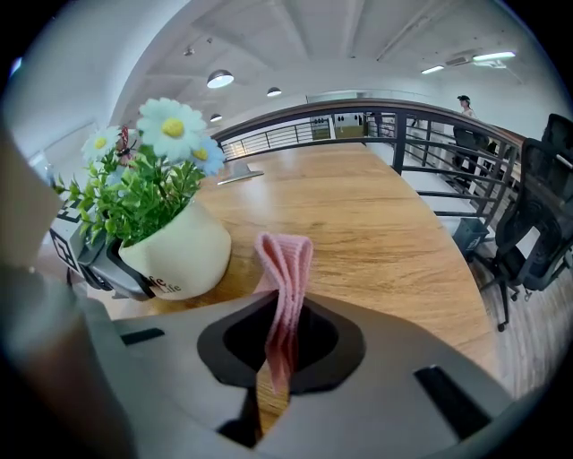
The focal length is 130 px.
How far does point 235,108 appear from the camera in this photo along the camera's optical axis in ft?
13.531

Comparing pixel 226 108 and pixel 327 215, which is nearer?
pixel 327 215

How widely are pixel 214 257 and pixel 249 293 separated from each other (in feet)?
0.178

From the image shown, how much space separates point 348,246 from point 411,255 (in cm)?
7.6

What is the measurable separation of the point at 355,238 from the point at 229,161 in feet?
3.081

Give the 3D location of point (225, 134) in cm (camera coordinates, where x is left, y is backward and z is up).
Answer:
(42.5, -78.0, 62.6)

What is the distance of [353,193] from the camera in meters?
0.239

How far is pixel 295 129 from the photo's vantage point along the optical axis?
470.0 cm

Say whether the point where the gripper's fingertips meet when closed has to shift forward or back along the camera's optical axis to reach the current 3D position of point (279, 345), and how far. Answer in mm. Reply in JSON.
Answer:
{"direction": "back", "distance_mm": 21}

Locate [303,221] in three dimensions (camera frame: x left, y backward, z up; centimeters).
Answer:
(-2.6, -20.5, 0.5)

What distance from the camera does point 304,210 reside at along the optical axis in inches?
8.94

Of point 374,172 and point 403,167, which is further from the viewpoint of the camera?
point 403,167

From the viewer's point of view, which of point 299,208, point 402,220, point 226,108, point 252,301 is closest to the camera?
point 252,301

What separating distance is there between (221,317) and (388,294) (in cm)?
13.6

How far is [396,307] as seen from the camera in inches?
3.53

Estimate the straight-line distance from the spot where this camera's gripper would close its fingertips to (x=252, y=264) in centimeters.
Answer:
6.8

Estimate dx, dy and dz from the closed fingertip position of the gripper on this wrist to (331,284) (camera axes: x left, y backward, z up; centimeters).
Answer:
(-5.1, -1.7, -0.5)

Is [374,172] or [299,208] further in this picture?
[374,172]

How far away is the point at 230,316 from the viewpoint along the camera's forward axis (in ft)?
0.215

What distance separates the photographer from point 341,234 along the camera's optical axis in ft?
0.557

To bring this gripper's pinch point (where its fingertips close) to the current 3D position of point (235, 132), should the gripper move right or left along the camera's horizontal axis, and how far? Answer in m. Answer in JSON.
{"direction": "left", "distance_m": 0.333}

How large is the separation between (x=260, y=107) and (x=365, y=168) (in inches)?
237.52

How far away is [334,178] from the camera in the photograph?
300 mm

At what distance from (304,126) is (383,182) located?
5809 millimetres

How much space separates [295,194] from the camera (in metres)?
0.278

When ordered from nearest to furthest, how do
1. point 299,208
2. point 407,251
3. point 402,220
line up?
1. point 407,251
2. point 402,220
3. point 299,208

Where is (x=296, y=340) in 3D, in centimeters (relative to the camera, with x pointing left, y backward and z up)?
(-0.8, -8.8, -9.0)
